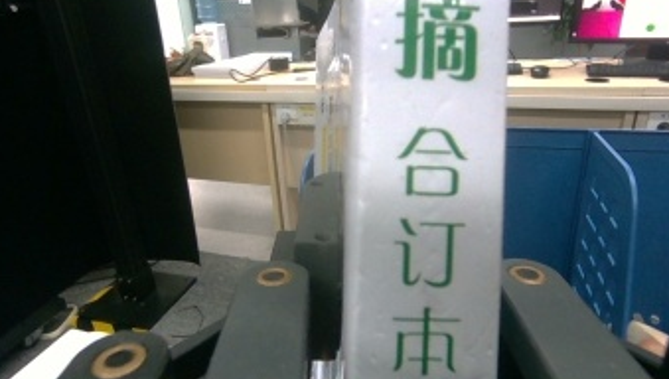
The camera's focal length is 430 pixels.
Check whether the distance from the camera to point (x=95, y=158) exceeds 0.69 m. True or false? -> True
Check whether the distance from the camera to point (x=231, y=101) exceeds 4 m. True or false? -> False
Check whether the distance from the camera to point (x=656, y=91) exceeds 2.9 m. True or false? -> False
Check whether the distance from the camera to point (x=302, y=8) exceeds 2 m. True or false? -> True
Check whether the distance from the camera to point (x=269, y=208) exceeds 4 m. True or false? -> False
